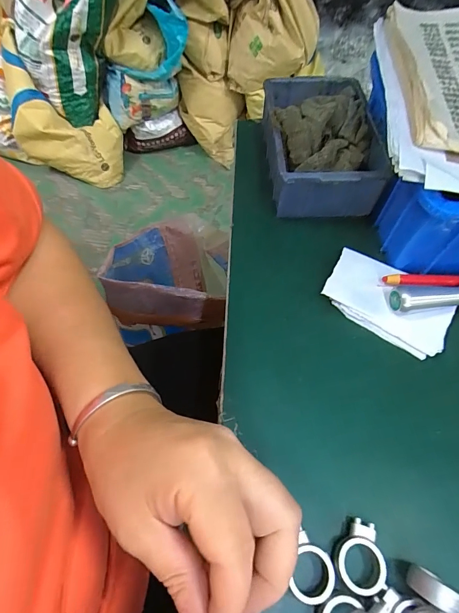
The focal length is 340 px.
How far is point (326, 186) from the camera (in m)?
0.29
